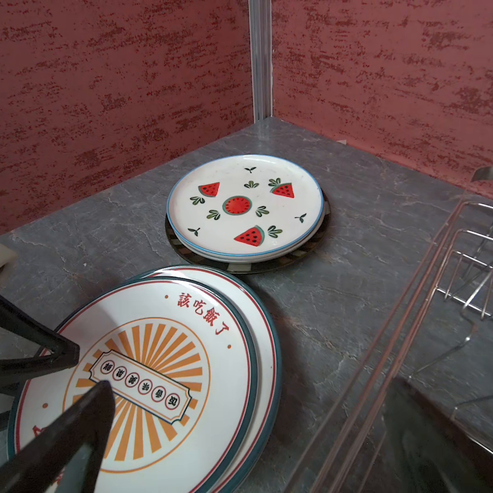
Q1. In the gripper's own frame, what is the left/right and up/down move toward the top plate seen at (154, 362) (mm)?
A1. 76 left; 110 down

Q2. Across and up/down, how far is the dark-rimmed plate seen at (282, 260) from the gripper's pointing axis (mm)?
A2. 45 right; 71 down

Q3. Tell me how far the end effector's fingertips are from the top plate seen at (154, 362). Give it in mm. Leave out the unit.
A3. 172

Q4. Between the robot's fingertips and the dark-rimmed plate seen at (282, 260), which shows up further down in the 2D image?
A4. The robot's fingertips.

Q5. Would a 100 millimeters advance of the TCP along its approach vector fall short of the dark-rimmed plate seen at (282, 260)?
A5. Yes.

